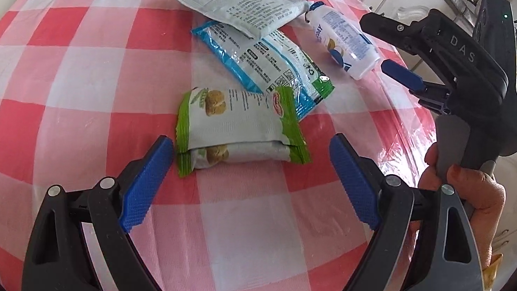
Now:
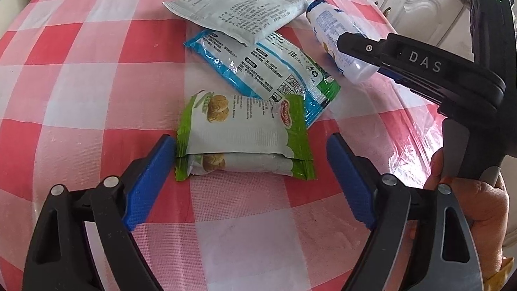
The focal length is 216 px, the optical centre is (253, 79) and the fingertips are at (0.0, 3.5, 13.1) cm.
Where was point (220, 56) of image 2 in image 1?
[224, 46]
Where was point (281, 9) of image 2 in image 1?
[284, 8]
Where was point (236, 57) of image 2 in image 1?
[239, 48]
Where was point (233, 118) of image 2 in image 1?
[231, 110]
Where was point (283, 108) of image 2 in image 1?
[275, 99]
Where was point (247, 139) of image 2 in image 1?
[247, 129]
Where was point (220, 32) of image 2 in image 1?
[228, 25]
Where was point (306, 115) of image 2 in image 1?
[299, 108]
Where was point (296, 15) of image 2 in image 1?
[297, 15]
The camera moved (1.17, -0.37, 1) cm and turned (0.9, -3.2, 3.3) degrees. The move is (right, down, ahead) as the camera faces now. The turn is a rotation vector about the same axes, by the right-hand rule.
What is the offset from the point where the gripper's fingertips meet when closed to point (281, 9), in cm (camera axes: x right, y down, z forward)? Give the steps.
Same point in image 1: (284, 8)
Lens distortion: too large to triangulate
Depth ≈ 19.2 cm
Right of the camera ≈ 2.6 cm
Down from the camera ≈ -6.5 cm
From the fingertips = (right, down, depth) − fingertips = (2.6, -6.5, 19.2) − (0.0, 3.5, 13.1) = (2.6, -10.0, 6.1) cm
Between the fingers? no
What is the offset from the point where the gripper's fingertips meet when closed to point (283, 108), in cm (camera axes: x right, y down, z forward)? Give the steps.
Same point in image 1: (275, 99)
Lens distortion: small
Without the rotation = (275, 99) rotated by (-0.9, 3.2, -3.3) degrees = (289, 101)
Disparity in y = 101 − 108 = -7 px, too small to triangulate
Depth ≈ 13.2 cm
Right of the camera = (x − centre x) × depth ÷ focal length = (283 − 253) × 13.2 ÷ 216 = 1.8 cm
Down from the camera = (y − centre y) × depth ÷ focal length = (108 − 79) × 13.2 ÷ 216 = 1.8 cm
From the fingertips = (right, down, depth) − fingertips = (1.8, 1.8, 13.2) − (0.0, 3.5, 13.1) = (1.8, -1.7, 0.1) cm
Between the fingers? maybe
